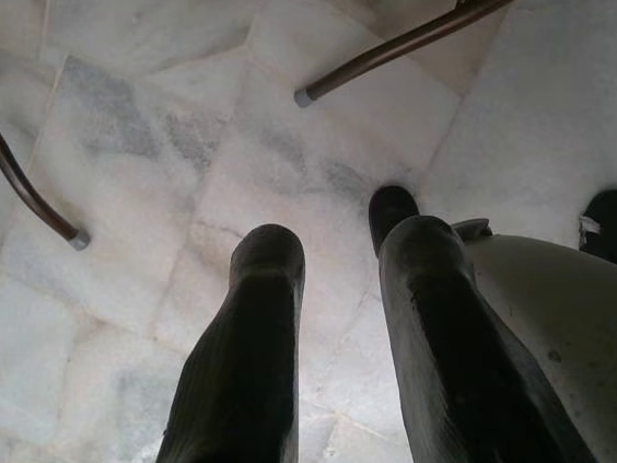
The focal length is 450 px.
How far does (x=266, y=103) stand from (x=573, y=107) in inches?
15.03

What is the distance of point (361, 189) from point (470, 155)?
0.143m

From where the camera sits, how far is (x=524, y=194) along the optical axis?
0.557 meters

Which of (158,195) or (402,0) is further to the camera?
(158,195)

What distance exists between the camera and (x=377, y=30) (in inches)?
21.56

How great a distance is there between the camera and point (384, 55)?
49.7 centimetres

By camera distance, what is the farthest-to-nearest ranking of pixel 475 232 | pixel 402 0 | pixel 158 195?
pixel 158 195 → pixel 402 0 → pixel 475 232

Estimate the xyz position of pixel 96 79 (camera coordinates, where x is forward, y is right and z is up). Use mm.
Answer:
(593, -283, 204)

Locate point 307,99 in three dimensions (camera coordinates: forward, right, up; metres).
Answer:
(0.564, 0.000, 0.168)

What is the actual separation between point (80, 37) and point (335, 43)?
33.9cm

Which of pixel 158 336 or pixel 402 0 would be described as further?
pixel 158 336

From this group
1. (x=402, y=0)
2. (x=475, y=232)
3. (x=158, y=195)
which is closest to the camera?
(x=475, y=232)

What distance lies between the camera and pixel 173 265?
61.6 cm

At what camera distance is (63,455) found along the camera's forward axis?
67.0 centimetres

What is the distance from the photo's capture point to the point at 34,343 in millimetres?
650

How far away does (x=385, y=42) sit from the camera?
21.61 inches

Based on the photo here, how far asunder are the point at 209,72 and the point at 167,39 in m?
0.069

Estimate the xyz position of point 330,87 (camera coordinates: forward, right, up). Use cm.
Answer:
(54.3, 2.8, 17.7)

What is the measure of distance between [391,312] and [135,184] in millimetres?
580

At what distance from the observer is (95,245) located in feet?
2.044

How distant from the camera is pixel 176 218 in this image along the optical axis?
1.994 feet

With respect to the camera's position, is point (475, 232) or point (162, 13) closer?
point (475, 232)

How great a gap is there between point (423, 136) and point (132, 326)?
476mm
